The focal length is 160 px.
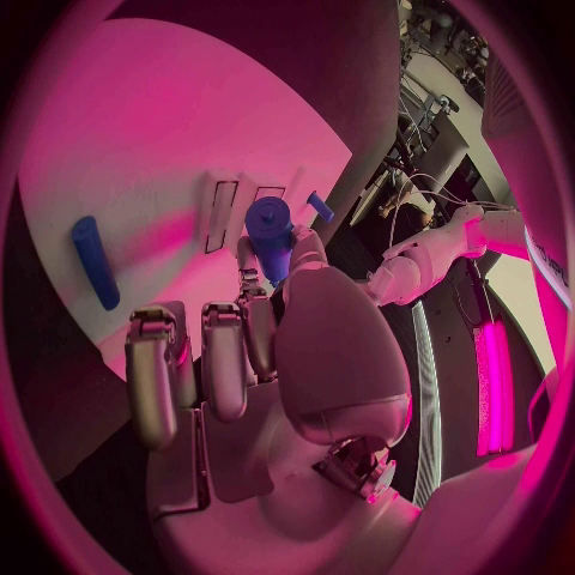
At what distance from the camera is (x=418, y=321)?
2.46 m

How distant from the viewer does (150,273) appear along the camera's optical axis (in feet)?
0.33

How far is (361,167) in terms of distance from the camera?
1.149 ft

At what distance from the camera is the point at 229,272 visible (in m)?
0.20

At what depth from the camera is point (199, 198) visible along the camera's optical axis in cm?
10.0

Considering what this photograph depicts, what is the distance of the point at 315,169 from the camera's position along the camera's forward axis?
0.20 m

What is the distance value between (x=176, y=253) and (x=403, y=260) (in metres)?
0.38

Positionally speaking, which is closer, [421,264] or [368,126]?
[368,126]

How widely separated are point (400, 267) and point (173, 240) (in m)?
0.37

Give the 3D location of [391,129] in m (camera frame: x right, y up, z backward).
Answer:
(0.318, 0.369, -0.324)

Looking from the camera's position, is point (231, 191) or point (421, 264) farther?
point (421, 264)

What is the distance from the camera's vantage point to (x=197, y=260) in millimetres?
140

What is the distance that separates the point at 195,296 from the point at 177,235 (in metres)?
0.08

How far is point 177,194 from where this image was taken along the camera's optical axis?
0.09 meters

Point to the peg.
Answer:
[268,229]

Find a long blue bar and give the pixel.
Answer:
(95,259)

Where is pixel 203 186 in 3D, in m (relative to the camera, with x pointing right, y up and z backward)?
(-0.056, 0.056, -0.097)

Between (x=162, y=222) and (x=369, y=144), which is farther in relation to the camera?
(x=369, y=144)

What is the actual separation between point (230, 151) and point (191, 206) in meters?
0.04
